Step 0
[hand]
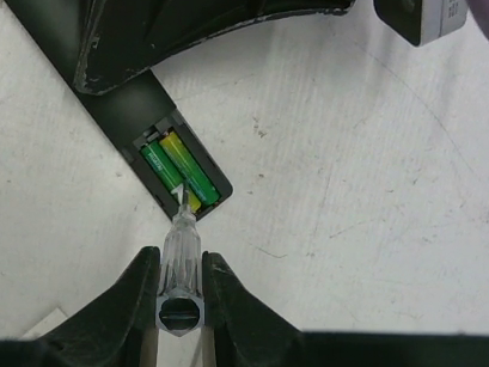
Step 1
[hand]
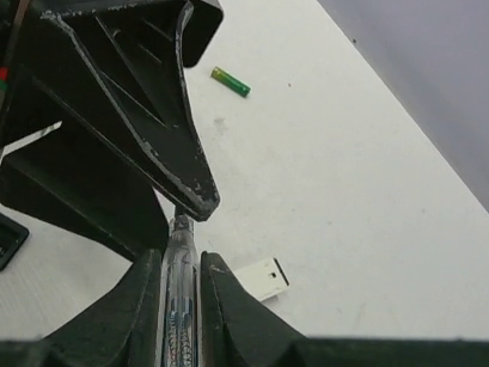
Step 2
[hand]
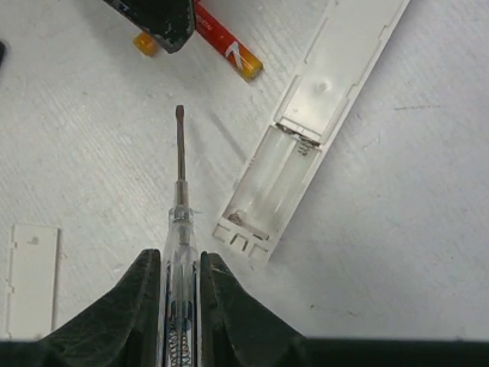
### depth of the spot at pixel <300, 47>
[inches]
8.9 inches from the camera.

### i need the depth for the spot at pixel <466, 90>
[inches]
The depth is 8.6 inches.

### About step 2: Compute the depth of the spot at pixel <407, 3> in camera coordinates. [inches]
It's 7.8 inches away.

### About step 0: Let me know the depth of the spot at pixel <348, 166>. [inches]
Estimated at 11.3 inches.

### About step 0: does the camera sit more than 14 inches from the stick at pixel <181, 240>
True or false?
False

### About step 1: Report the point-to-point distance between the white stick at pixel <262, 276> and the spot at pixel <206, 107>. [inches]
7.1 inches

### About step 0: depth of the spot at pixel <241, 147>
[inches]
Its depth is about 10.4 inches.

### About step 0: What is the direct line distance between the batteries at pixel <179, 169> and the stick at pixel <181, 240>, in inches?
Around 3.8 inches, point to point.

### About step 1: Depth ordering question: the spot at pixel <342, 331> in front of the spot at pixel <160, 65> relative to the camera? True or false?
False

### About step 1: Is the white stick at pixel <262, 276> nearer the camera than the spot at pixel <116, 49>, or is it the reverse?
The spot at pixel <116, 49> is closer to the camera.

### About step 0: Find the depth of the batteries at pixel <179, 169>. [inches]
9.5 inches or so.

